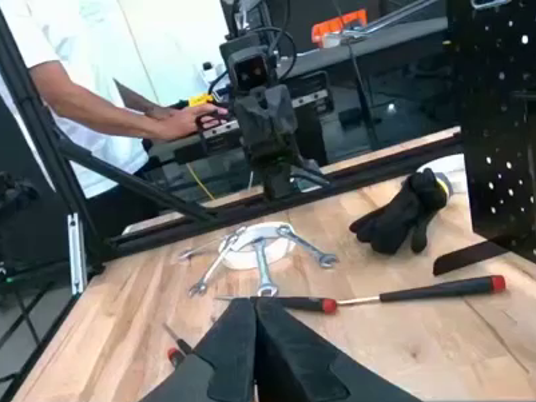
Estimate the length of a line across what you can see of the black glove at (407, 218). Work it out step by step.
Real size ≈ 6.3 cm
Edges: (392, 199), (426, 240)
Size in pixels = sqrt((426 - 392)^2 + (240 - 199)^2) = 53 px
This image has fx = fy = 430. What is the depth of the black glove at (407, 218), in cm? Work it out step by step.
Distance from the camera = focal length * real size / size in pixels = 430 * 6.3 / 53 = 51.1 cm
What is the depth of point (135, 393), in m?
0.44
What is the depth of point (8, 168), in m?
2.86
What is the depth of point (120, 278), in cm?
72.9
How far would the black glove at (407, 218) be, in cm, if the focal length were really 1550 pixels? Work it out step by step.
Distance from the camera = focal length * real size / size in pixels = 1550 * 6.3 / 53 = 184.2 cm
